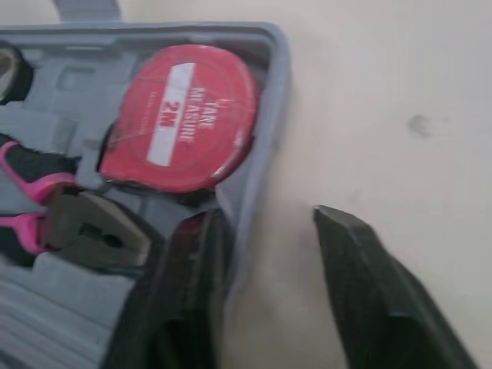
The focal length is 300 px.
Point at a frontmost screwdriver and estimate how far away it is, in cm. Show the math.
Position in the image: (40, 173)
Endpoints: (25, 193), (40, 152)
Apparent span = √((40 − 25)² + (193 − 152)²) = 44 px
Real span ≈ 2.0 cm
Distance = focal length × real span ÷ apparent span = 300 × 2.0 ÷ 44 = 13.6 cm
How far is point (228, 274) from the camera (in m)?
0.090
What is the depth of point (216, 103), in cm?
10.8
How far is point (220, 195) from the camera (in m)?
0.102
